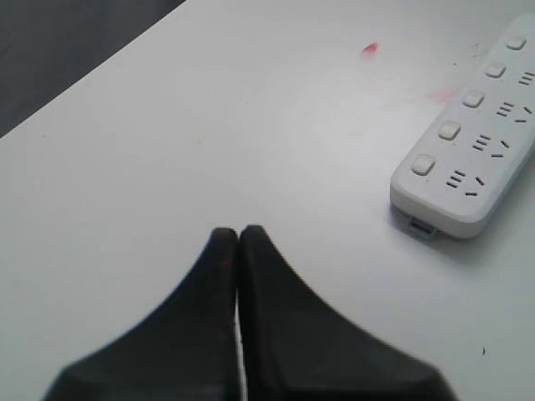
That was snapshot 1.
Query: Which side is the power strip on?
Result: right
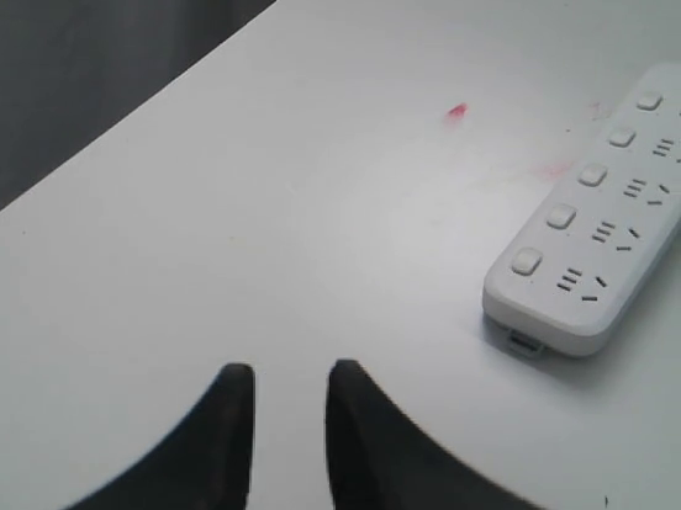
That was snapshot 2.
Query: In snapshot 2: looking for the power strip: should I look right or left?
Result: right
